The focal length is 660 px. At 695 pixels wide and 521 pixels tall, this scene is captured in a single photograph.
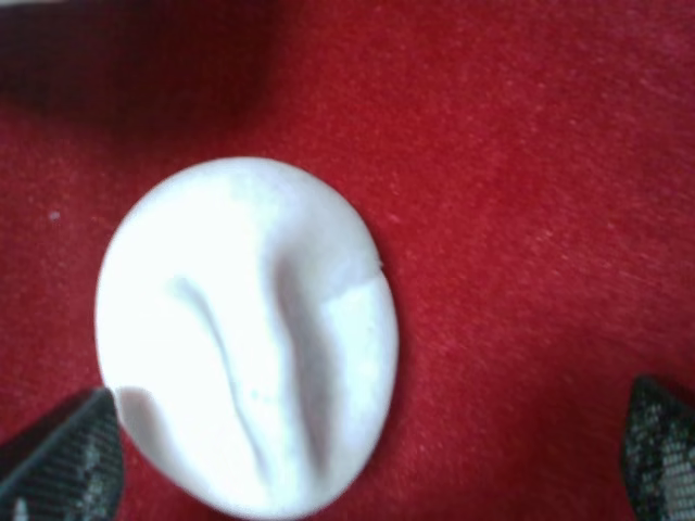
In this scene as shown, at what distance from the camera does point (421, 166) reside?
16.3 centimetres

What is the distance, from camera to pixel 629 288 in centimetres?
18.0

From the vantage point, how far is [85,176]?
0.148m

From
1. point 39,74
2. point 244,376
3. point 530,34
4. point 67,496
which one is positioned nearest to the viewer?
point 67,496

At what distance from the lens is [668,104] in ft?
0.572

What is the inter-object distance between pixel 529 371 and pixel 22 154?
13.4cm

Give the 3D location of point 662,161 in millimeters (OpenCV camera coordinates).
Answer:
(82, -26, 176)

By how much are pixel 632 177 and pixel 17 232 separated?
0.151 metres

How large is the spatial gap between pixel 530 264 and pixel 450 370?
0.114ft

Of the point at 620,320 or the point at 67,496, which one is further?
the point at 620,320

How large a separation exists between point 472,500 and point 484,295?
0.057m

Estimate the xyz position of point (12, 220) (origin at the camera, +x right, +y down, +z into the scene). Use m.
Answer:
(-0.074, -0.009, 0.146)

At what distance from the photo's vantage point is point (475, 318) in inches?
6.78

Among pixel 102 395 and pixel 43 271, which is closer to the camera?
pixel 102 395

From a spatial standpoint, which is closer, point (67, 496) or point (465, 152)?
point (67, 496)

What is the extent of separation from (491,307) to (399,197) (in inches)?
1.52

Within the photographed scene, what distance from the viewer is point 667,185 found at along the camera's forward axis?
0.177 meters

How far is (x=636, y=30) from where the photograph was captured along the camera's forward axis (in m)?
0.170

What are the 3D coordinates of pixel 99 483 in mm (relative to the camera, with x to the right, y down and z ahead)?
(-38, 34, 101)

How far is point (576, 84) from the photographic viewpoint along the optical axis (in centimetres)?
16.8

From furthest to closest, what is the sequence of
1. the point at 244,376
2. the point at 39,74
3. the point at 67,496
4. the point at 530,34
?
the point at 530,34 > the point at 39,74 > the point at 244,376 > the point at 67,496

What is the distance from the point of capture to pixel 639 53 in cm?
17.1
